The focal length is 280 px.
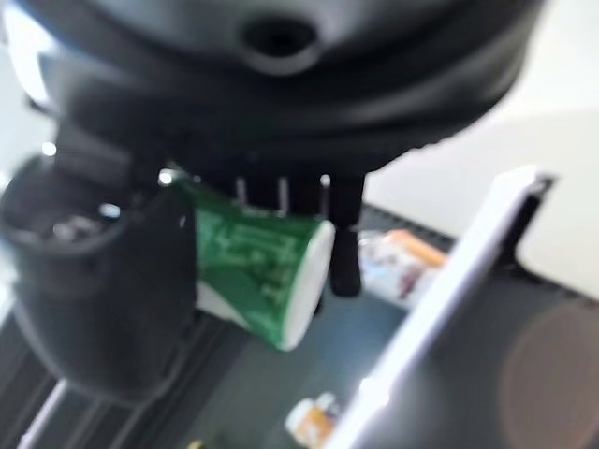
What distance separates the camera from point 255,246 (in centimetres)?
8.3

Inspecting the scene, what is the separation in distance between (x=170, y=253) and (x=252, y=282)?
2.4cm

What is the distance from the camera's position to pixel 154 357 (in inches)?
2.91

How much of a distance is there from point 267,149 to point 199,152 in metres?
0.016

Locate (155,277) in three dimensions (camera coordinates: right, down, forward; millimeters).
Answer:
(-35, 11, 69)

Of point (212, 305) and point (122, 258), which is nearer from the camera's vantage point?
point (122, 258)

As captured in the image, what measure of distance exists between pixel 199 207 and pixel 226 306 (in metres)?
0.032

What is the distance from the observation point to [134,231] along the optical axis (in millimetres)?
62

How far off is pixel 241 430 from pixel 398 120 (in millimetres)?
709

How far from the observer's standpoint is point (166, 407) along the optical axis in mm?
725

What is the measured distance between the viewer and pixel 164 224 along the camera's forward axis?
0.066 meters

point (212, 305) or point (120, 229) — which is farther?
point (212, 305)

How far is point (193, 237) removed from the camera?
7.5 cm

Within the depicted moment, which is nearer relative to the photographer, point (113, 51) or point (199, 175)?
point (113, 51)

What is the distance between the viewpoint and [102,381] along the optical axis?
0.223 feet

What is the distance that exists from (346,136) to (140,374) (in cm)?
7.7

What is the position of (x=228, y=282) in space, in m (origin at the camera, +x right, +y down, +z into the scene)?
(-0.021, 0.014, 0.083)

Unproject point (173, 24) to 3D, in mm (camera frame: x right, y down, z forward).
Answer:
(-21, -34, 46)

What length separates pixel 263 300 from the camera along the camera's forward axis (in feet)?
0.266

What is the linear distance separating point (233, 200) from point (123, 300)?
0.042m

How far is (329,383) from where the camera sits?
0.533 metres
